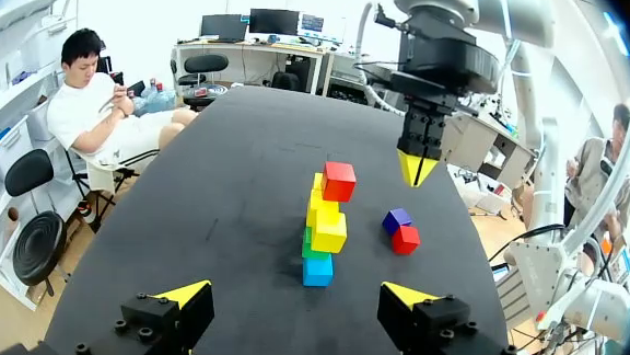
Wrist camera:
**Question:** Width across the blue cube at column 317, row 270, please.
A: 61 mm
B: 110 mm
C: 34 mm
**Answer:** C: 34 mm

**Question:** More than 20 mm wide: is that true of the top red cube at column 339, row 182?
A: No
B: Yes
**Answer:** B: Yes

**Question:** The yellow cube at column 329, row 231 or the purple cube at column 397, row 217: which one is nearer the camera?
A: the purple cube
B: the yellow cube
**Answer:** B: the yellow cube

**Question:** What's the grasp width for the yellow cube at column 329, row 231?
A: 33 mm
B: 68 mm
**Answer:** A: 33 mm

